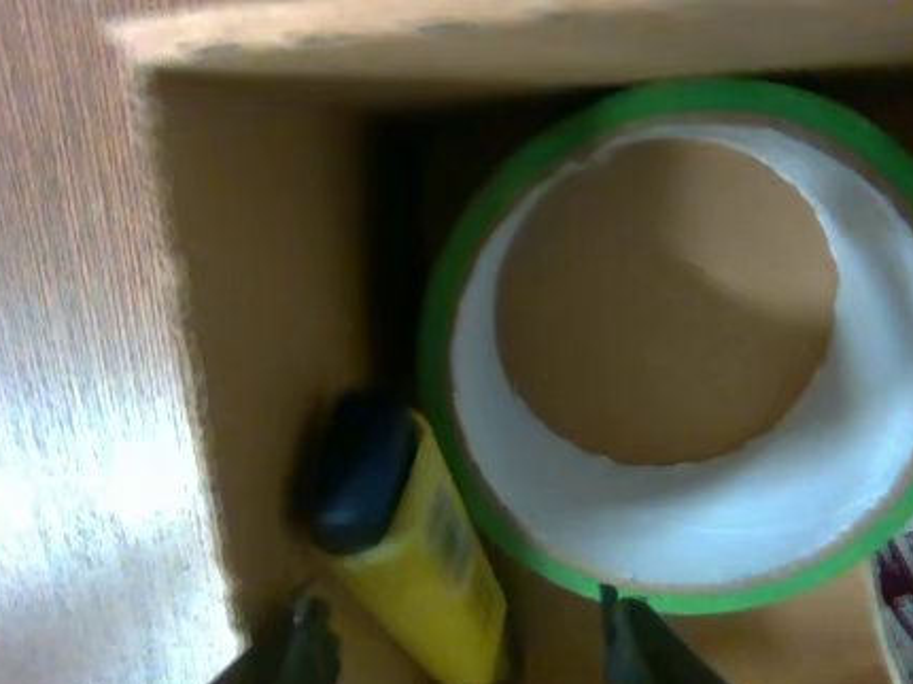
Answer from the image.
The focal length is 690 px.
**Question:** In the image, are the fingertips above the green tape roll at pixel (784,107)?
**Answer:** No.

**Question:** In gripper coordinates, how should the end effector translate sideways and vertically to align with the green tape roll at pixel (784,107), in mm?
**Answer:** 53 millimetres right; 65 millimetres up.

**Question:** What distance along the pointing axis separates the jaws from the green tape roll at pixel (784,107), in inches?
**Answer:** 2.2 inches.

